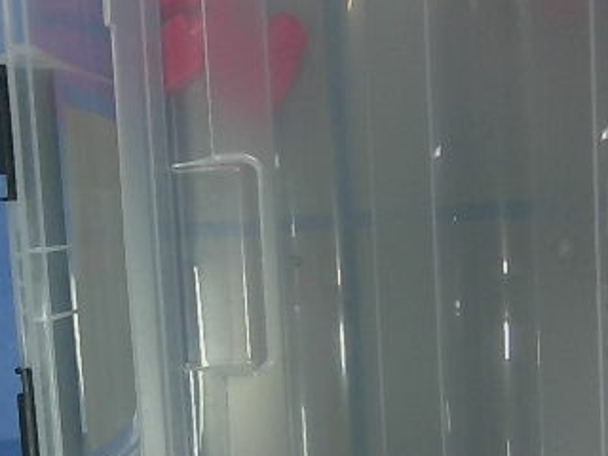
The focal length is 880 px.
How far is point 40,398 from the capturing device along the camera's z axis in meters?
0.336

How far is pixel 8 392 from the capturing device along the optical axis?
509 millimetres

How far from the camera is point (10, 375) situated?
50.9cm

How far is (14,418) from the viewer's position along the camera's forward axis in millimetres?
509

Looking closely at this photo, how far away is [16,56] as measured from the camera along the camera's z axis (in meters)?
0.336

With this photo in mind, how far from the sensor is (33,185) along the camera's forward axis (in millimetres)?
337

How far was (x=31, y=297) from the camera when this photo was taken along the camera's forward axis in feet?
1.103

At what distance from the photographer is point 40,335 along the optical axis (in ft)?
1.102

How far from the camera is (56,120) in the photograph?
1.166ft
